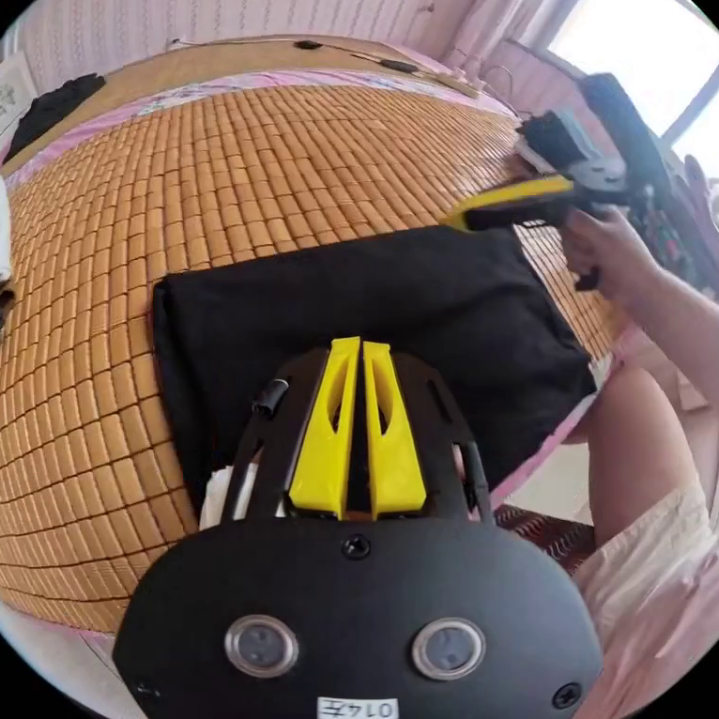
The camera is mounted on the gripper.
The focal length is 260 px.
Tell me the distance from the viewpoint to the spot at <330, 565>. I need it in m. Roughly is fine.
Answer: 0.05 m
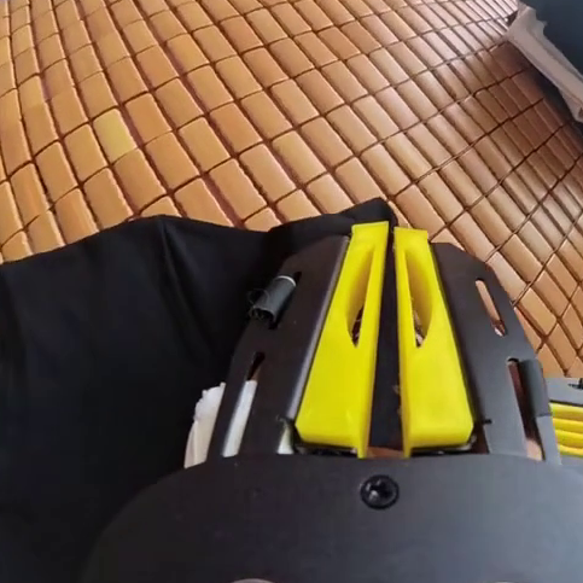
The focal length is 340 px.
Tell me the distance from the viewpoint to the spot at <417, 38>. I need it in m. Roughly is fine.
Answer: 0.24 m
